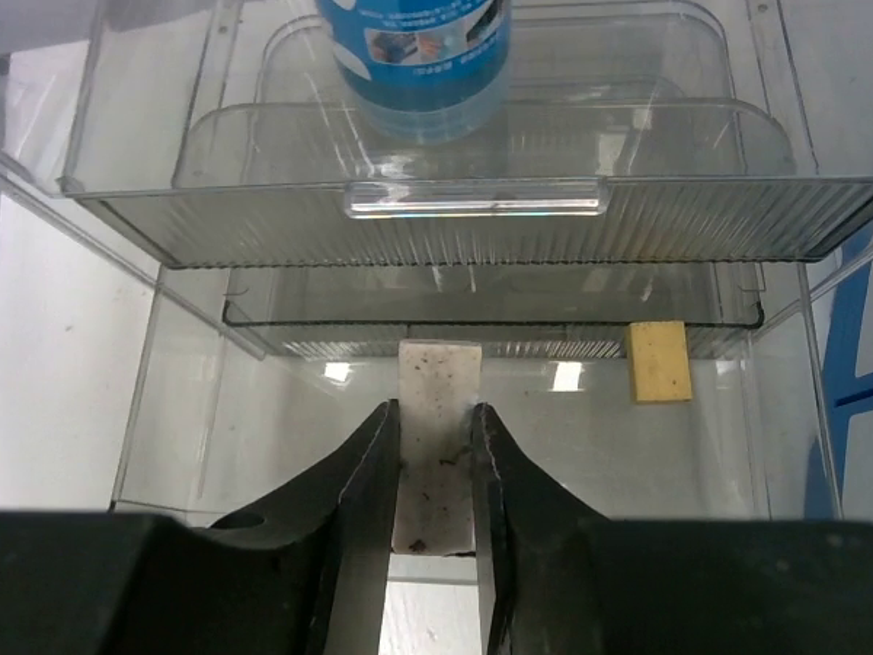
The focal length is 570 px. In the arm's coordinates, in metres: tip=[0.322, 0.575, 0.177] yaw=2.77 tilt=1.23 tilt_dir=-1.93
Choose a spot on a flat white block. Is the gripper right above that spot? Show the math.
Flat white block: pixel (438, 368)
Spot straight below the gripper: (437, 418)
Gap right in the picture ≈ 0.002 m
Gap up in the picture ≈ 0.009 m
Picture right, in the arm's axes = (cos(yaw), sin(yaw)) = (cos(2.77), sin(2.77)) = (-0.932, 0.363)
Picture up, in the arm's axes = (-sin(yaw), cos(yaw)) = (-0.363, -0.932)
Move = gap right × picture right + gap up × picture up = 0.002 × (-0.932, 0.363) + 0.009 × (-0.363, -0.932) = (-0.005, -0.008) m
Target = tip + move = (0.322, 0.575) + (-0.005, -0.008) = (0.317, 0.567) m
Distance to move = √((-0.005)² + (-0.008)²) = 0.009 m
Lined up (within 0.02 m)? 0.009 < 0.02, so yes
